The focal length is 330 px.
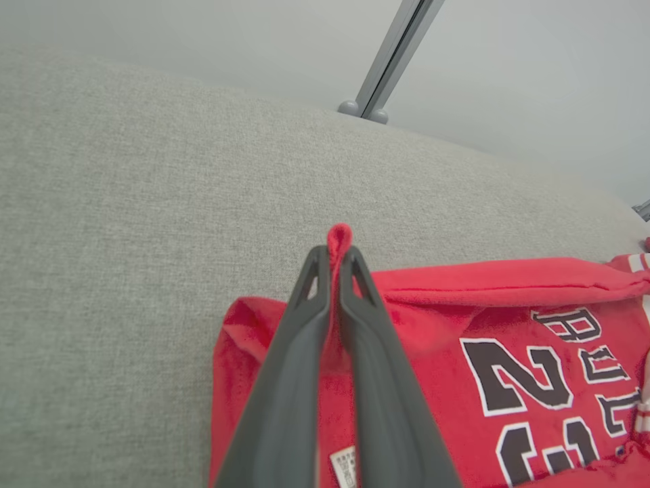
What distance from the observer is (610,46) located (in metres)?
0.605

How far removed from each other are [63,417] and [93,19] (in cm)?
60.6

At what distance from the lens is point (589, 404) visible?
208mm

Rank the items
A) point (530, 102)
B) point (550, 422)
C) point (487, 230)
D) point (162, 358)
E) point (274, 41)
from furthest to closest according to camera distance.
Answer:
point (530, 102) → point (274, 41) → point (487, 230) → point (550, 422) → point (162, 358)

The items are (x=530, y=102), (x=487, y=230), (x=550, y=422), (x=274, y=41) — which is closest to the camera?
(x=550, y=422)

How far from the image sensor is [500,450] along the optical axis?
17.2 cm

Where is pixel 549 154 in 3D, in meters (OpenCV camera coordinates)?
(0.594, -0.238, 0.830)

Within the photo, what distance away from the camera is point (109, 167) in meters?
0.201

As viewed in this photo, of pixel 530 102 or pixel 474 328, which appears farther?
pixel 530 102

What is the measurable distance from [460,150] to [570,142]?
62.7cm

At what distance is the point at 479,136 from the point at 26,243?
82.8cm

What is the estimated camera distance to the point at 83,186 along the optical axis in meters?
0.187

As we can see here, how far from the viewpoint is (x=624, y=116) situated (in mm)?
754

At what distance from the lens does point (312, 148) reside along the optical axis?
286 mm

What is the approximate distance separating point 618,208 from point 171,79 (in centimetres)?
61.2

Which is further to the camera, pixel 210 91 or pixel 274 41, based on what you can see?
pixel 274 41

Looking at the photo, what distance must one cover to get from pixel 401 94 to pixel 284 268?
1.944ft

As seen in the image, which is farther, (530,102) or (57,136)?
(530,102)

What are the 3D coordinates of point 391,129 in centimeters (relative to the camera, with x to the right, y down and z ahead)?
(7.8, -13.5, 38.3)

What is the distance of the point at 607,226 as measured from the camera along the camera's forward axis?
403 millimetres

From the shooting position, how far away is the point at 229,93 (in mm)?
308

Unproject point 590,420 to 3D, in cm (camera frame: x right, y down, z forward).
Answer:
(17.0, 11.4, 20.1)
